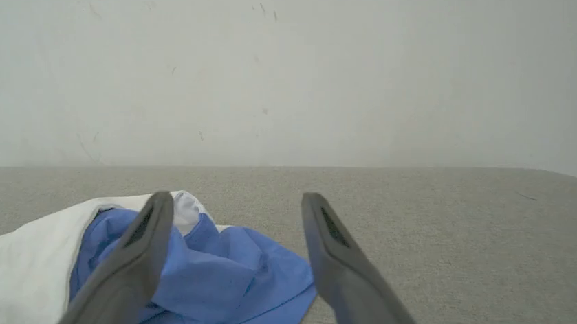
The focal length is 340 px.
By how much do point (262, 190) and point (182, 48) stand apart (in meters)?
0.29

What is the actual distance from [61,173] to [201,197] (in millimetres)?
260

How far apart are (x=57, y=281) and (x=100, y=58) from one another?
0.50 metres

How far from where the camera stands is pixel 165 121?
619 millimetres

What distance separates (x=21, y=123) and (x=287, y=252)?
2.209ft

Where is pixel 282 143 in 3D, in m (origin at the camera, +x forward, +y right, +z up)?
(0.628, -0.011, 0.034)

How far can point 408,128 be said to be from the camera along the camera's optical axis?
60.1cm

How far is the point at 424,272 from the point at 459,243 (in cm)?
6.1

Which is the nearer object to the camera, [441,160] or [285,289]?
[285,289]

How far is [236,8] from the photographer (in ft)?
1.68

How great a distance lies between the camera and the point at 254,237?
31.4cm

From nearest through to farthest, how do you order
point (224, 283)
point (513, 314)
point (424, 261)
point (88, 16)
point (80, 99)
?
point (224, 283) < point (513, 314) < point (424, 261) < point (88, 16) < point (80, 99)

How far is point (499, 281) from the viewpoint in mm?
307

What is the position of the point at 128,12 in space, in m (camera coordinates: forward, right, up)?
(0.519, -0.258, 0.244)

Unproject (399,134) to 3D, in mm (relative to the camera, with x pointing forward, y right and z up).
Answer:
(608, 186, 46)

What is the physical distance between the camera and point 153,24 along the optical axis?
527mm

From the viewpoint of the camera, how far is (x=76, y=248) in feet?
0.62

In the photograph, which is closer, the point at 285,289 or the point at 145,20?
the point at 285,289

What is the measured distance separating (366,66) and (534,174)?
0.27m

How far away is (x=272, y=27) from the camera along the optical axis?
0.53m

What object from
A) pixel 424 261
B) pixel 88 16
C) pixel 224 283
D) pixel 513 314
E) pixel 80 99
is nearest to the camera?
pixel 224 283

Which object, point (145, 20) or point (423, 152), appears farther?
point (423, 152)

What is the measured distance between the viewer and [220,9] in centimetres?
51.3
